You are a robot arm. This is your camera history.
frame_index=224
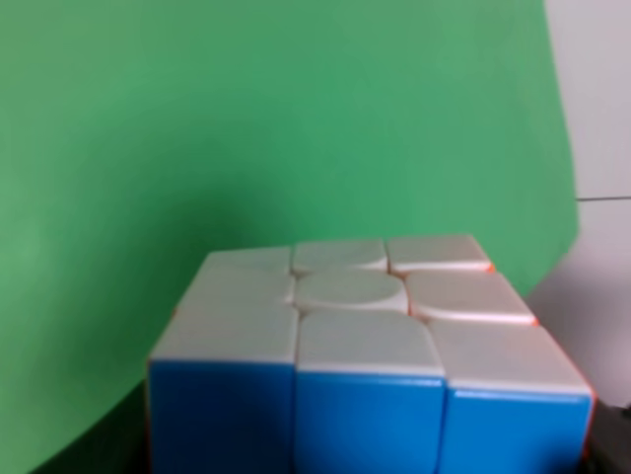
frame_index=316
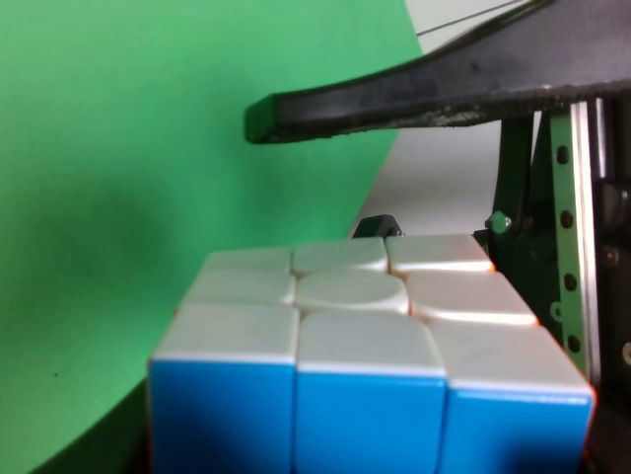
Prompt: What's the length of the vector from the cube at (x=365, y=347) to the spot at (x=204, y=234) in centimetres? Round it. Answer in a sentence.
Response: It comes to 33 centimetres.

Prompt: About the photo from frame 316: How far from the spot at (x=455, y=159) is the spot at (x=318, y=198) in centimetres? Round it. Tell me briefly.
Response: approx 25 centimetres

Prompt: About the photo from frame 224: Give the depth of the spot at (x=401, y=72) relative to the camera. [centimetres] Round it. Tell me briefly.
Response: 48 centimetres or so.

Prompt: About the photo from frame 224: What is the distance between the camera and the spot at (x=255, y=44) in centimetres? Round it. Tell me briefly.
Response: Estimated at 39 centimetres.

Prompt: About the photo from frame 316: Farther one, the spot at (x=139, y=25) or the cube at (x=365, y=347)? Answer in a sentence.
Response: The spot at (x=139, y=25) sits farther back.

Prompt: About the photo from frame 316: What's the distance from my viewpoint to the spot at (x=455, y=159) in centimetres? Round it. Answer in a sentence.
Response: The depth is 68 centimetres.

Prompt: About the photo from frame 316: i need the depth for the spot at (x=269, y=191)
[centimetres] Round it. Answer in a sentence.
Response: The depth is 44 centimetres.

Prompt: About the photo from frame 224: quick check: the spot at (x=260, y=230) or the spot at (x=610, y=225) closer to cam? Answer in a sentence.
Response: The spot at (x=260, y=230) sits closer.

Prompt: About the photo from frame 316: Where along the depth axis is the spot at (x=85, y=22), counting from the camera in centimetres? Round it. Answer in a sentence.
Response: It's roughly 34 centimetres from the lens.

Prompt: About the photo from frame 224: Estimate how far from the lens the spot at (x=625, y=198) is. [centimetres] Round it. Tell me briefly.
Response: 61 centimetres or so.

